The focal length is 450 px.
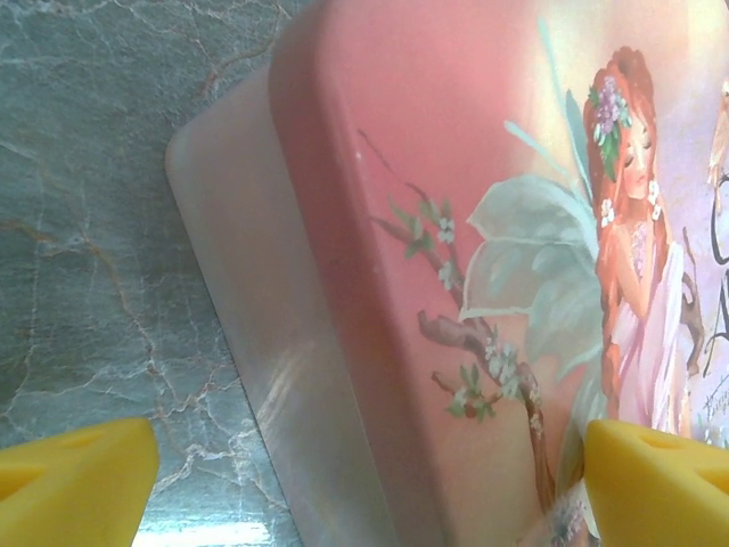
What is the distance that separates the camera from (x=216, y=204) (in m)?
0.095

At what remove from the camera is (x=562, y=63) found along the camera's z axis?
7.3 cm

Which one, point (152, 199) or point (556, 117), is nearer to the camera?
point (556, 117)

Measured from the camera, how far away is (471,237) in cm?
6.3

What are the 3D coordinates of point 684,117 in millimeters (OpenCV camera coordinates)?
(75, -36, 103)

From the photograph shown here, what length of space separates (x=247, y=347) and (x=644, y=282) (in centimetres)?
9.2

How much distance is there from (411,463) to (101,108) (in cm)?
10.7

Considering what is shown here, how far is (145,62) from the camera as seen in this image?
113 mm

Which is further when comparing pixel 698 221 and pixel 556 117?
pixel 698 221

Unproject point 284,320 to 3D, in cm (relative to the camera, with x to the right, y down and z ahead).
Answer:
(-1.5, 0.9, 8.8)

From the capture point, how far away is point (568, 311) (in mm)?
79

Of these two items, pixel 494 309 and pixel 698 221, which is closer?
pixel 494 309

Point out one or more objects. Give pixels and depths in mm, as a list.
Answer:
- grey marbled table [91,228]: 109 mm

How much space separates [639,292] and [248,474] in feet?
0.386

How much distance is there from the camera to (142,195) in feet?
0.377

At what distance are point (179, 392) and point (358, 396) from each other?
0.076m

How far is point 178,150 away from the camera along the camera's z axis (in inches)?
4.34

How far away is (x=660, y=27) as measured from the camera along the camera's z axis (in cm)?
9.3
